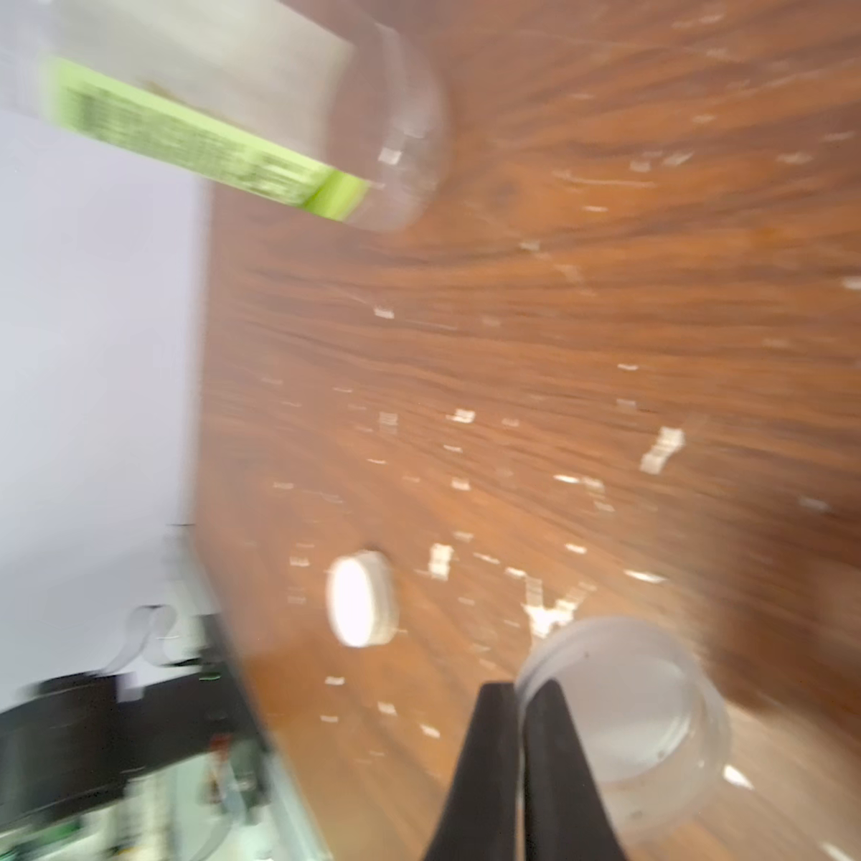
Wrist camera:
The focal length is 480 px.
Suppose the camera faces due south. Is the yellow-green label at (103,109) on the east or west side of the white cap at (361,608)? East
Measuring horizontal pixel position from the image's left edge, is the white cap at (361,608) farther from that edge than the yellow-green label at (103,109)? Yes
